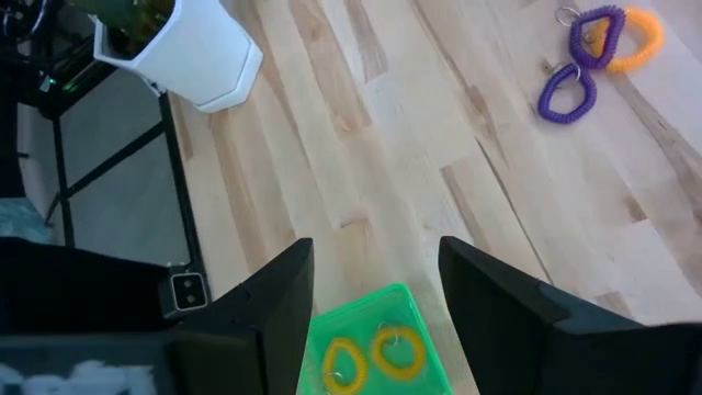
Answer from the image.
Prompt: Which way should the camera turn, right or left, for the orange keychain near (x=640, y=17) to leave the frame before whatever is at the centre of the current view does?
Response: Left.

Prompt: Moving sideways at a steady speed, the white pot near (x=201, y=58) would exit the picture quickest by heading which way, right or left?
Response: Left.

